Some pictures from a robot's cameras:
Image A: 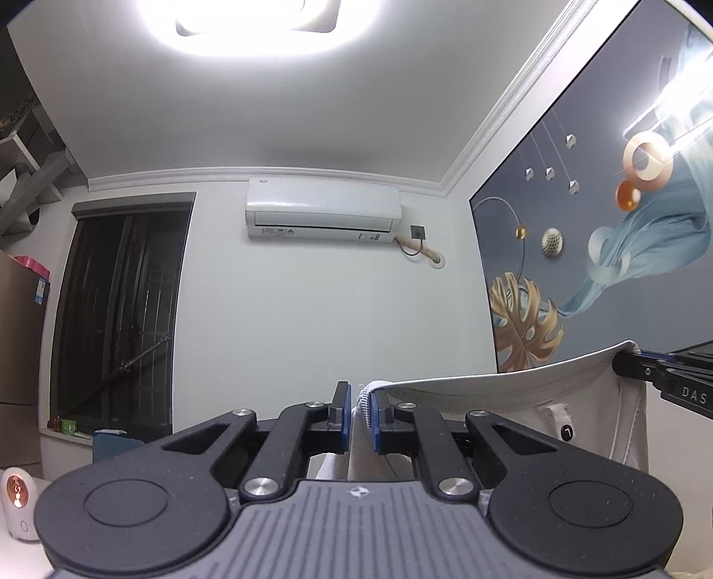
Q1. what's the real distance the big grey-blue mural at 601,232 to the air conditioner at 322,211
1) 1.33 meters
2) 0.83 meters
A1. 1)

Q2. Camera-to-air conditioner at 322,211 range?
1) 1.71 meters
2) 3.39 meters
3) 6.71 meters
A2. 1)

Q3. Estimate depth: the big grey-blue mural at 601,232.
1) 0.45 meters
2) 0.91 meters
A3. 2)

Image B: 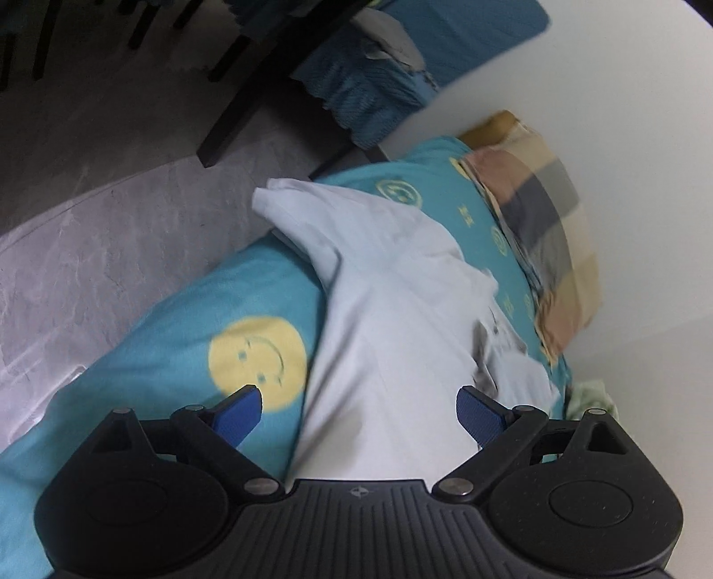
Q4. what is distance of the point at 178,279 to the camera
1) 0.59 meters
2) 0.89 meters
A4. 1)

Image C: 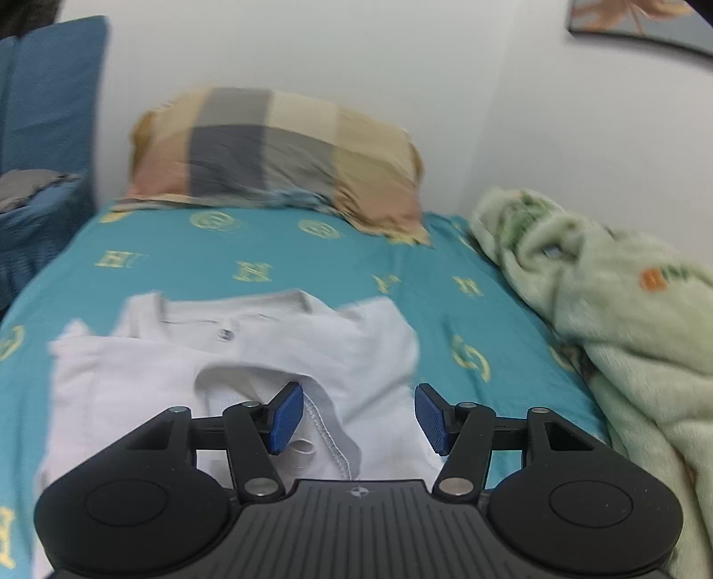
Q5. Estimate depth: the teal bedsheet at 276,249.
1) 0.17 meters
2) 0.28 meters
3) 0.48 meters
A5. 3)

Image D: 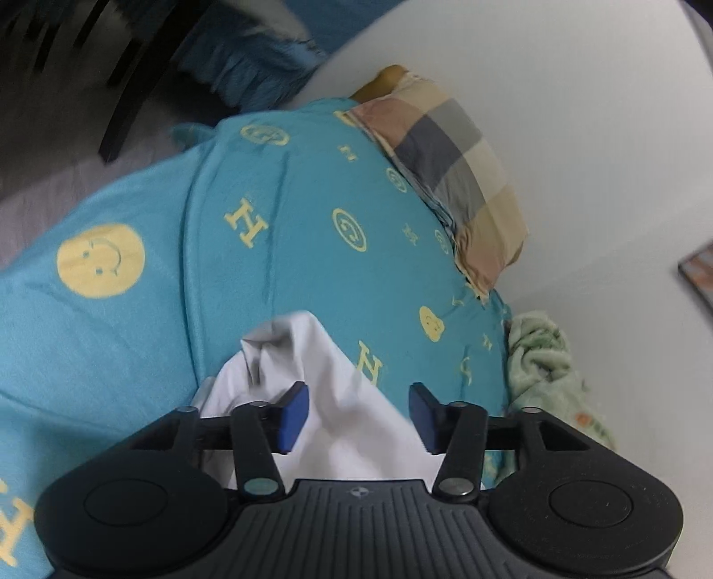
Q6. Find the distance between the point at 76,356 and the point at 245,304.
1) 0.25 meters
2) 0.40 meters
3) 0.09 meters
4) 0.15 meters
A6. 4)

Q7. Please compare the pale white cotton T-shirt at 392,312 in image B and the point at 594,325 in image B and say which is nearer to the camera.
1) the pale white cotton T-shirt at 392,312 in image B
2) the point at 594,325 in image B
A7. 1)

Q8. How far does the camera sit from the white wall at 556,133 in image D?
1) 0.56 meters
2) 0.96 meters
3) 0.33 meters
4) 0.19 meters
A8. 2)

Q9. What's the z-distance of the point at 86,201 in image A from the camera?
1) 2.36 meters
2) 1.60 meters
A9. 2)

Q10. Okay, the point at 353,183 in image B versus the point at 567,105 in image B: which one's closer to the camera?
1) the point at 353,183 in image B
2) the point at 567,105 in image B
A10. 1)

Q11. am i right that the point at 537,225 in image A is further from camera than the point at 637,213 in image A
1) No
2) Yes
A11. 2)

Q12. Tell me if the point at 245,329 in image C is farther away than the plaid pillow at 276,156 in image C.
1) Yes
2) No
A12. 2)

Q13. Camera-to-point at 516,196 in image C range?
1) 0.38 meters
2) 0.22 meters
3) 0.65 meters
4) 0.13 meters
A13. 3)

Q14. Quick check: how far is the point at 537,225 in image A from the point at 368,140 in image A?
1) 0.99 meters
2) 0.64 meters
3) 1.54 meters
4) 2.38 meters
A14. 1)

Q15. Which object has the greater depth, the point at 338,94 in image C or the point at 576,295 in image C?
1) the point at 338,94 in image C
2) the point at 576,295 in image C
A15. 1)

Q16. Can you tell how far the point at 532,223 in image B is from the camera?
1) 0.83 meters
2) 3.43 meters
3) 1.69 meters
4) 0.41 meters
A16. 1)

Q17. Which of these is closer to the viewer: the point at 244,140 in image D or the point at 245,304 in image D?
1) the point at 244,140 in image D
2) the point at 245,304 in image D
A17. 2)

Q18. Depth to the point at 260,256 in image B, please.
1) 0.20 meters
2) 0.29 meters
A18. 2)

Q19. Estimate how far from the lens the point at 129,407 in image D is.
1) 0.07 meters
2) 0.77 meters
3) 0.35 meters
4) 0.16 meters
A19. 4)

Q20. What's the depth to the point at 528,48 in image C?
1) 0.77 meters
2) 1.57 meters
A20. 1)

